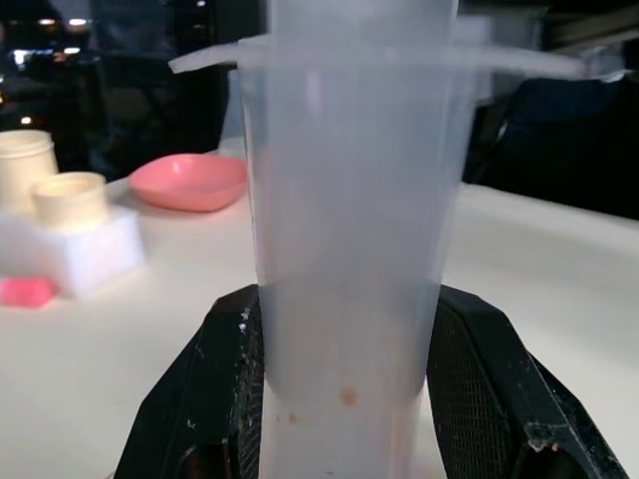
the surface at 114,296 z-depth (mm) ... 401
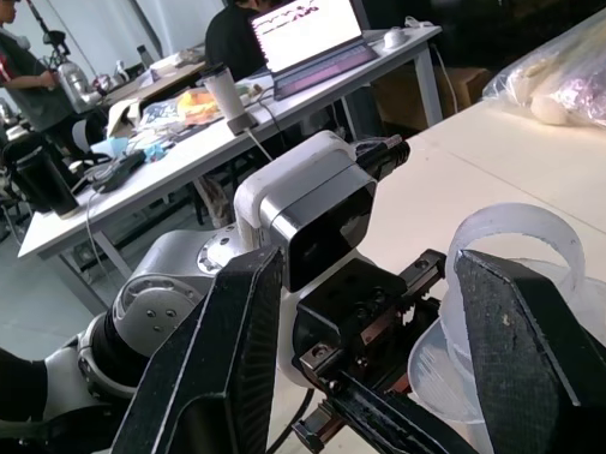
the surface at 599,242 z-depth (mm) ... 401
